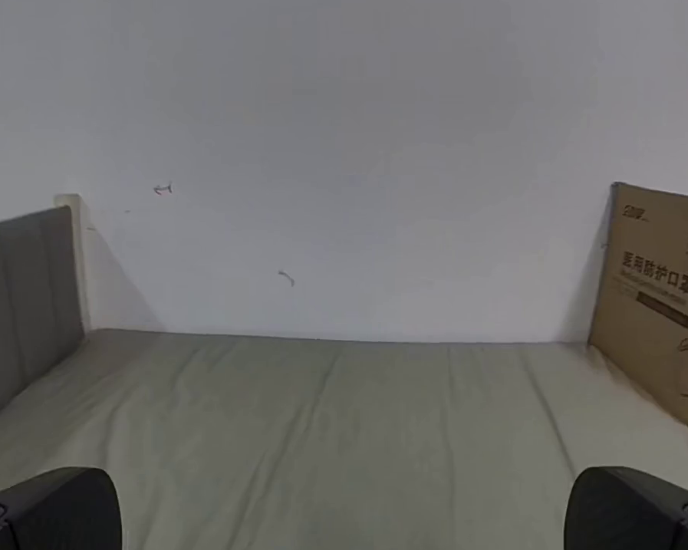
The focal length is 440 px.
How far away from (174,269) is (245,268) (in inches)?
7.68

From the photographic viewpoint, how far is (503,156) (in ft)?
3.541

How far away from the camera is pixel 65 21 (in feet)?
2.993

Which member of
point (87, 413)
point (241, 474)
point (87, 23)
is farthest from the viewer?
point (87, 23)

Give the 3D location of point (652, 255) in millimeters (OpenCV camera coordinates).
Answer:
(795, -50, 946)

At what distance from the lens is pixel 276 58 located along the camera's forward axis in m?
0.988

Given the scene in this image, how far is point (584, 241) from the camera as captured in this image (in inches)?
45.37

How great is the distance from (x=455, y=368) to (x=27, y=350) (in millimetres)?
1003

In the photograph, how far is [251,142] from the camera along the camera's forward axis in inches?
41.01

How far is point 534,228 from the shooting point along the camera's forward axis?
44.71 inches

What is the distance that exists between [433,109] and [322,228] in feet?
1.373

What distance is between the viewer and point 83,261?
1.088 meters

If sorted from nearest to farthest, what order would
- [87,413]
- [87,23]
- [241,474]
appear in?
1. [241,474]
2. [87,413]
3. [87,23]

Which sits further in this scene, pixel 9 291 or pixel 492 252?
pixel 492 252

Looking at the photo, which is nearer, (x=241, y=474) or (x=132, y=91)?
(x=241, y=474)

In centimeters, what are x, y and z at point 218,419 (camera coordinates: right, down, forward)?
(-23.4, 26.9, 76.3)

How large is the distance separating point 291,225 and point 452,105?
0.517 metres

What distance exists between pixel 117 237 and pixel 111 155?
223 millimetres

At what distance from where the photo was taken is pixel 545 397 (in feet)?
2.919

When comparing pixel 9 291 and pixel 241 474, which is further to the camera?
pixel 9 291

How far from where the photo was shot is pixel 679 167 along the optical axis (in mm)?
1102

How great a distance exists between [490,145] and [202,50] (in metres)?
0.780

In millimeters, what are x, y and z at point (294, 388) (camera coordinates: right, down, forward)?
(-104, 241, 900)
